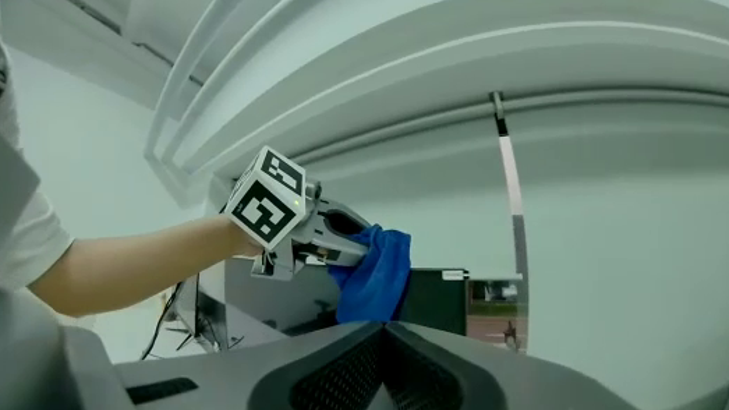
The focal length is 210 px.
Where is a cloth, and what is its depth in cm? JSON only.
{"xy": [375, 274], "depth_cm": 26.2}
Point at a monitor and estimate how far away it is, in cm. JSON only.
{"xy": [425, 300], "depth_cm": 24.4}
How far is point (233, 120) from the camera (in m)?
1.10
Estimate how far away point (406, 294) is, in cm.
26.0
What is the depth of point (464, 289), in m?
0.23
